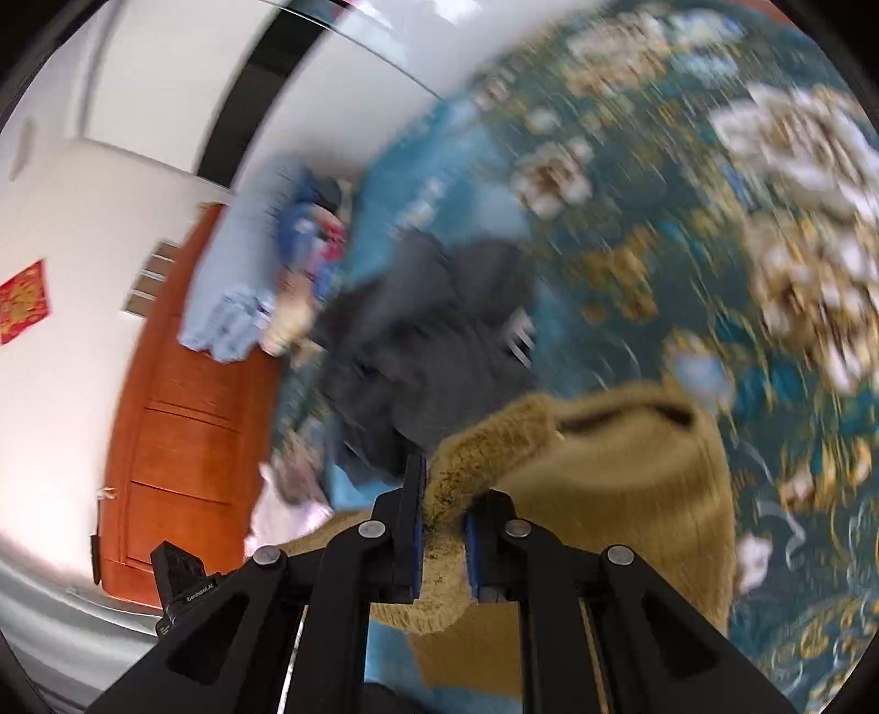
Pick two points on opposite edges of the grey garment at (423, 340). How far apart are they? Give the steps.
True span ≈ 30.9 cm
Edges: (329, 402), (533, 269)
Apparent span = √((533 - 329)² + (402 - 269)²) = 244 px
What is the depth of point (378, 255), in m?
0.841
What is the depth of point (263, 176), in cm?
96.2
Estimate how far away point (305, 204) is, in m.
1.077
